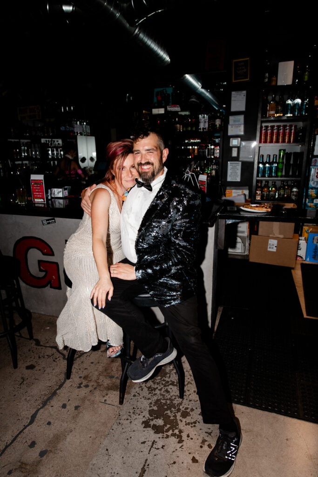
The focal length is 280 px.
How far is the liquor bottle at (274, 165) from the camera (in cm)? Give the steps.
Endpoints: (274, 154), (274, 177)
Actual size ≈ 39.5 cm
Size in the image = 177 − 154 = 23 px
Depth = focal length × actual size ÷ size in the image = 280 × 39.5 ÷ 23 = 480.9 cm
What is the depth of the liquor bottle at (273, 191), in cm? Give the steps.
Endpoints: (274, 181), (272, 199)
Actual size ≈ 32.4 cm
Size in the image = √((274 − 272)² + (199 − 181)²) = 18 px
Depth = focal length × actual size ÷ size in the image = 280 × 32.4 ÷ 18 = 504.0 cm
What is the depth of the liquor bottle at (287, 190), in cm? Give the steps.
Endpoints: (287, 181), (287, 199)
Actual size ≈ 30.4 cm
Size in the image = 199 − 181 = 18 px
Depth = focal length × actual size ÷ size in the image = 280 × 30.4 ÷ 18 = 472.9 cm
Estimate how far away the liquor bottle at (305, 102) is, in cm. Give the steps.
Endpoints: (306, 91), (303, 115)
Actual size ≈ 38.0 cm
Size in the image = √((306 − 303)² + (115 − 91)²) = 24 px
Depth = focal length × actual size ÷ size in the image = 280 × 38.0 ÷ 24 = 443.3 cm
